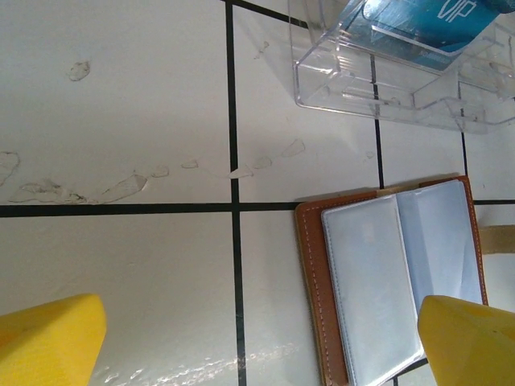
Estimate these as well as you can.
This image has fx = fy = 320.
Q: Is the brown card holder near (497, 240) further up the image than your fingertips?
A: yes
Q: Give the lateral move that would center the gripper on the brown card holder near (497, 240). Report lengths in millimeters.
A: 176 mm right
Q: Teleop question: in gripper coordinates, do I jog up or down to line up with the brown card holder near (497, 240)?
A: down
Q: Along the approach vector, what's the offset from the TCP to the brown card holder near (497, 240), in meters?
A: 0.126 m
